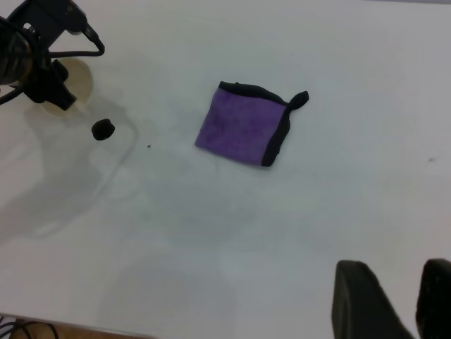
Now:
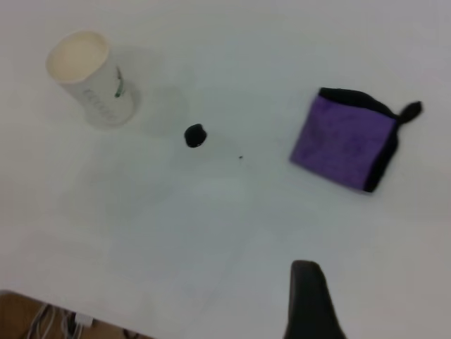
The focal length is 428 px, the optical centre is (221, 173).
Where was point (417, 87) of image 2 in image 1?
[303, 80]
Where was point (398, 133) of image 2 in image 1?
[290, 117]
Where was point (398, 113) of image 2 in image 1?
[289, 101]
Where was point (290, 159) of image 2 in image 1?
[195, 145]
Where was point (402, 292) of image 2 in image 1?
[300, 250]
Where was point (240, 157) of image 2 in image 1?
[148, 146]
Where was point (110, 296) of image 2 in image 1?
[15, 288]
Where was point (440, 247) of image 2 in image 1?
[330, 209]
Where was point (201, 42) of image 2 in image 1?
[107, 46]
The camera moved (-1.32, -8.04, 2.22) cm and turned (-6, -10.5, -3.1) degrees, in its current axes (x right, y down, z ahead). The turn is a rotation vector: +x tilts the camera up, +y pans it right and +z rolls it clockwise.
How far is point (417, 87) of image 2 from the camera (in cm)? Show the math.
In image 1: (303, 80)
Lens distortion: small
Corrected for the turn = (303, 80) rotated by (6, 10.5, 3.1) degrees = (399, 32)
Shift in y = 32 - 87 = -55 px
Pixels from centre = 32 - 173 = -141 px
Depth = (focal length * move down - pixels from centre * move ahead) / shift = (428 * (-8.04) - (-141) * 2.22) / (-55) = (-3441.12 - (-313.02)) / (-55) = -3128.1 / (-55) = 56.9 cm
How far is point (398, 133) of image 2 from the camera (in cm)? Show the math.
In image 1: (290, 117)
Lens distortion: small
Corrected for the turn = (290, 117) rotated by (6, 10.5, 3.1) degrees = (381, 73)
Shift in y = 73 - 133 = -60 px
Pixels from centre = 73 - 173 = -100 px
Depth = (focal length * move down - pixels from centre * move ahead) / shift = (428 * (-8.04) - (-100) * 2.22) / (-60) = (-3441.12 - (-222)) / (-60) = -3219.12 / (-60) = 53.7 cm
